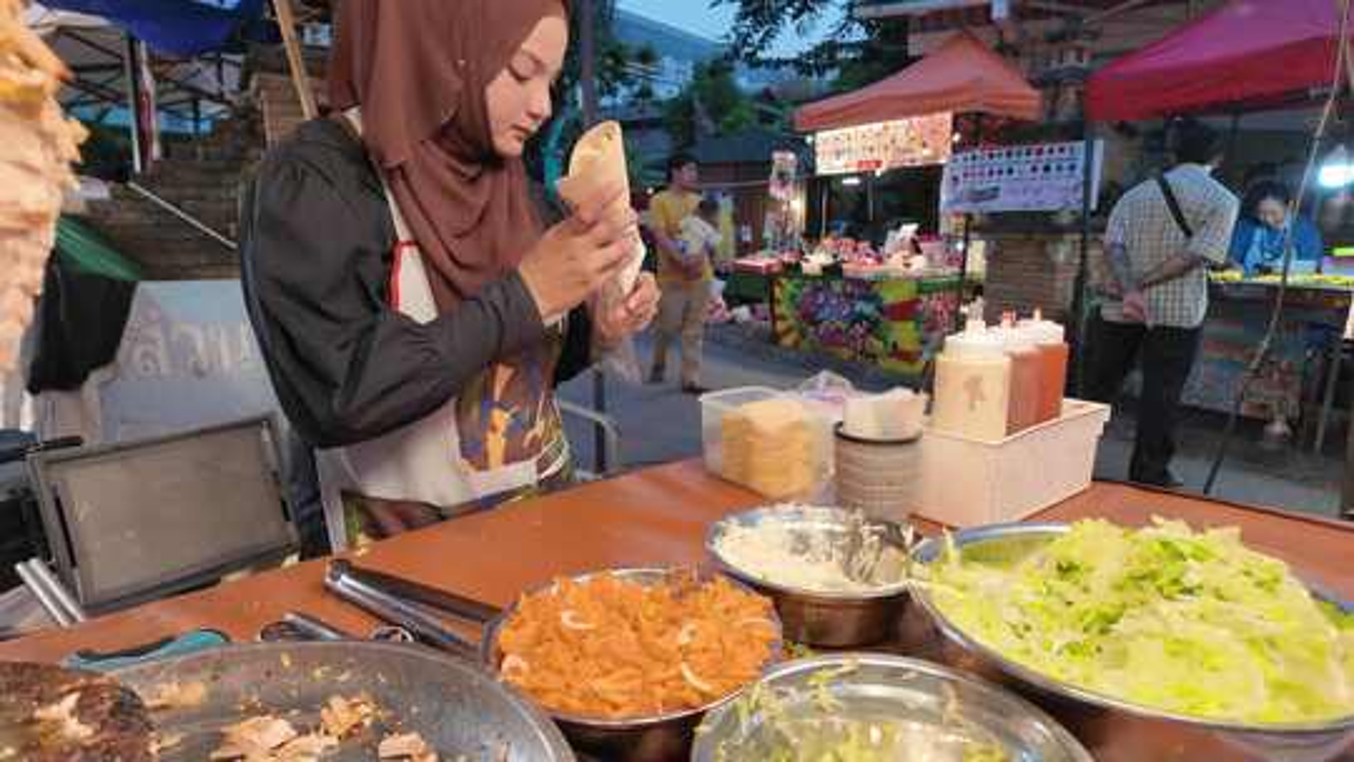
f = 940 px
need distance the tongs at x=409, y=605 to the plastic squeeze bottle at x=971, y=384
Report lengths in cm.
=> ~68 cm
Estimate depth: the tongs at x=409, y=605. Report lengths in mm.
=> ~871 mm
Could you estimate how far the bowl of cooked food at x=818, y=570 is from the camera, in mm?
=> ~921 mm
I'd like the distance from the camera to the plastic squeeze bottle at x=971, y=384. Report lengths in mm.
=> ~1116 mm
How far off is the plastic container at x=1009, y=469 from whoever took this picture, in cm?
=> ~113 cm
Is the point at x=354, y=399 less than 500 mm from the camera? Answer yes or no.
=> No
